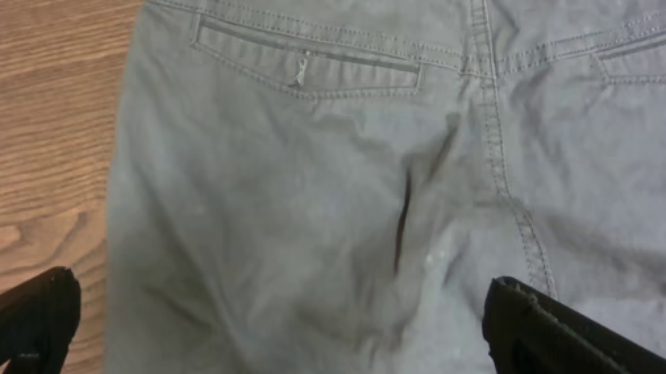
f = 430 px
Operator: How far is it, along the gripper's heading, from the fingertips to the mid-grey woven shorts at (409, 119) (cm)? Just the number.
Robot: 16
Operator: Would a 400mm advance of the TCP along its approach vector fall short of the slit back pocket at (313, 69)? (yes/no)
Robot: No.
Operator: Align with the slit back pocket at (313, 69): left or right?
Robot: right
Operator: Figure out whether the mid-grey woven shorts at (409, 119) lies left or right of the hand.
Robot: right
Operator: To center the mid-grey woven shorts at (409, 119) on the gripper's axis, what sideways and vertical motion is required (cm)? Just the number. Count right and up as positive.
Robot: (8, -3)
